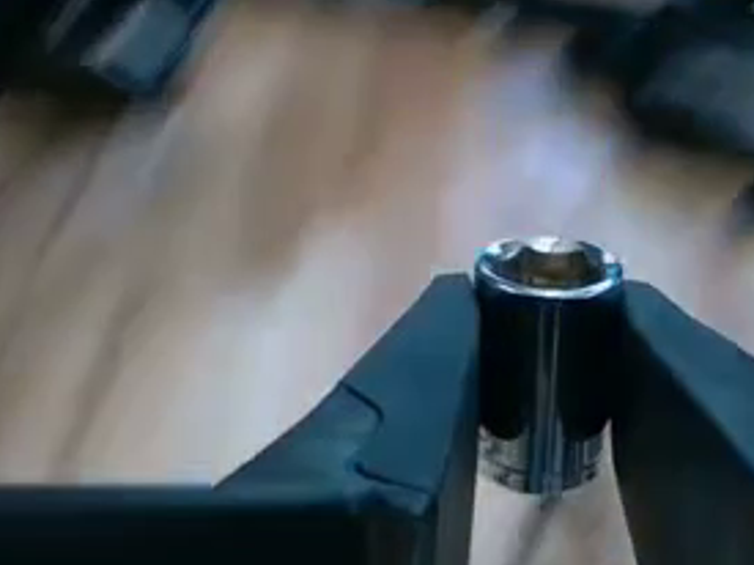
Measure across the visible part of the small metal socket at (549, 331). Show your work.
Physical size ≈ 2.9 cm
Opposite edges: (549, 237), (549, 495)
Size in the image = 495 − 237 = 258 px
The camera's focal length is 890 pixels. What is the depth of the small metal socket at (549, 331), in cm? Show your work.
Distance from the camera = focal length × physical size ÷ size in the image = 890 × 2.9 ÷ 258 = 10.0 cm
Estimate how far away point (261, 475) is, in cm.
6.1
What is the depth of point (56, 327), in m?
0.420
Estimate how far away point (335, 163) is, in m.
0.534
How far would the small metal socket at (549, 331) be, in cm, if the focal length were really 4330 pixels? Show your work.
Distance from the camera = focal length × physical size ÷ size in the image = 4330 × 2.9 ÷ 258 = 48.7 cm
